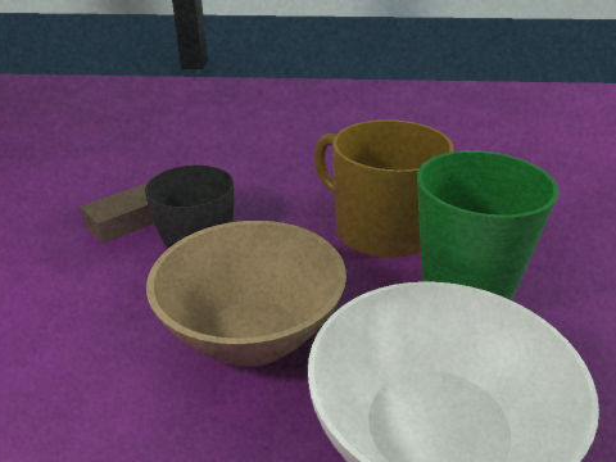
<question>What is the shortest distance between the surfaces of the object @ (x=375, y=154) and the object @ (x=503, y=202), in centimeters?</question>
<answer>1.5</answer>
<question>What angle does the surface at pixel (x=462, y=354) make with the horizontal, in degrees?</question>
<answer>40</answer>
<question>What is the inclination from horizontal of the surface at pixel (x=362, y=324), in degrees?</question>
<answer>63</answer>
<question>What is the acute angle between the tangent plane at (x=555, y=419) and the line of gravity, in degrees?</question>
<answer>41</answer>
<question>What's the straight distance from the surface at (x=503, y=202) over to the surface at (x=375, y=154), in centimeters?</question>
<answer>13.9</answer>
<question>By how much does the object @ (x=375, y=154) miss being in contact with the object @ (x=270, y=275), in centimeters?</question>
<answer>5.7</answer>
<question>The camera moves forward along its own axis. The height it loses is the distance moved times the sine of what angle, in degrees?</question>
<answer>34</answer>
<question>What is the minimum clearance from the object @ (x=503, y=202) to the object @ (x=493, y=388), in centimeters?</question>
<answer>1.2</answer>
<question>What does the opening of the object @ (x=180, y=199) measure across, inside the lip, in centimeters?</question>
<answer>6.9</answer>
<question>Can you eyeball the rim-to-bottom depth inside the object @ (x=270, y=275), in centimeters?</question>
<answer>4.9</answer>
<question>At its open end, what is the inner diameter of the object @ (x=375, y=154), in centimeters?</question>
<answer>9.1</answer>
